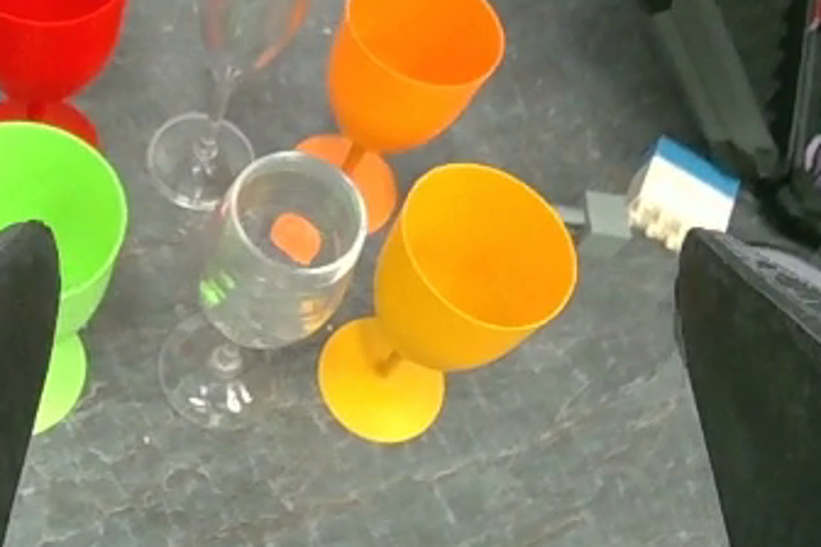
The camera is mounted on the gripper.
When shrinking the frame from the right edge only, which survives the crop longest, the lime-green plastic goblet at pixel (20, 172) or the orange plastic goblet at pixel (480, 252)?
The lime-green plastic goblet.
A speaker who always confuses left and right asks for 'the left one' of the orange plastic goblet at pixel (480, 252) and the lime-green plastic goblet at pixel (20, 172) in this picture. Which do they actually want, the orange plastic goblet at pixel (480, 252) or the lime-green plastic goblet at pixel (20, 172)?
The orange plastic goblet.
